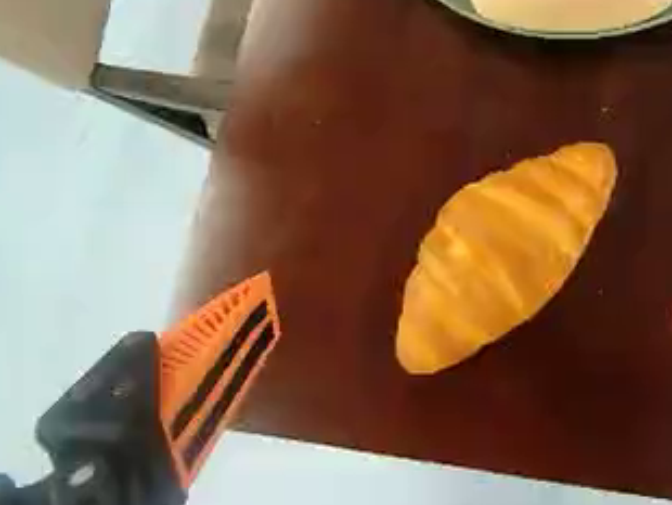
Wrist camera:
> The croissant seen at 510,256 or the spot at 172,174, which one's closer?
The closer one is the croissant seen at 510,256.
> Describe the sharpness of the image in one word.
Blurry
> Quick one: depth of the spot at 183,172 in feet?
Close to 4 ft.
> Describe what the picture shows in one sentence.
A croissant lies on a dark reddish-brown table near part of a plate, with an orange and black gripper finger reaching in from the lower left.
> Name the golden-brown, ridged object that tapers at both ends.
It is a croissant.
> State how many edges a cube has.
Twelve edges
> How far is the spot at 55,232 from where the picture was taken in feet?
4 ft from the camera.
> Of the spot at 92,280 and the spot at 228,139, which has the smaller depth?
That would be the spot at 228,139.
